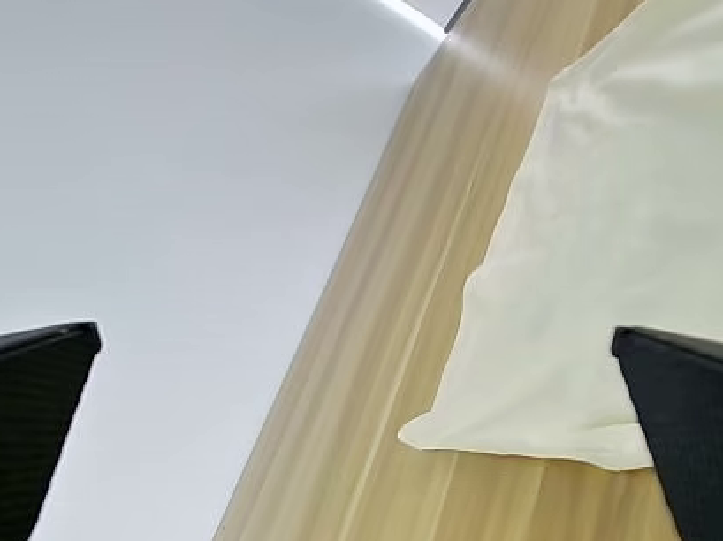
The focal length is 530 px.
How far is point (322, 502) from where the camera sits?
0.410 metres

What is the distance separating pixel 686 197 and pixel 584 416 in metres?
0.099

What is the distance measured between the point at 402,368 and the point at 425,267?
10.0cm

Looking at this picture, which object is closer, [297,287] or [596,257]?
[596,257]

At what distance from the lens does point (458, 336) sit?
1.112 ft

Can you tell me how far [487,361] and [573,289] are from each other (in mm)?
64

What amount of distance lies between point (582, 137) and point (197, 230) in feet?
1.835

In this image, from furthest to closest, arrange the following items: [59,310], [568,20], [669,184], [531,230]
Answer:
[59,310] → [568,20] → [531,230] → [669,184]

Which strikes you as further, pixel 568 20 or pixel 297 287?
pixel 297 287

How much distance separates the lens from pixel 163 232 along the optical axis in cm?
73.0

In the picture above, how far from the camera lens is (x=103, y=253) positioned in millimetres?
693

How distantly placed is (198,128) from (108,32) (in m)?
0.181

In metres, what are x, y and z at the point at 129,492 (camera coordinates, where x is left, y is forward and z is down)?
(0.282, 0.641, 0.270)

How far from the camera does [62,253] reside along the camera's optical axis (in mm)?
673

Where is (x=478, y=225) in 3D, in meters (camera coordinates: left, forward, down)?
(-0.090, 0.417, -0.035)

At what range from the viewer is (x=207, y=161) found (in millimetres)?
778

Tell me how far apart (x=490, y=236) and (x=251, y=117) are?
0.548m

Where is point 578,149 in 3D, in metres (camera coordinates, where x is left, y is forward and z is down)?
(-0.128, 0.320, -0.071)

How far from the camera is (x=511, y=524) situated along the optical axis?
22.1 cm

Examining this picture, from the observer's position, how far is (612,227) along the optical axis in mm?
256

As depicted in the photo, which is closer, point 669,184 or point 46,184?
point 669,184

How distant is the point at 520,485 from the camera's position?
0.747 feet

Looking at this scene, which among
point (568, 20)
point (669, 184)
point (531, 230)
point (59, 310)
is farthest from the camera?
point (59, 310)
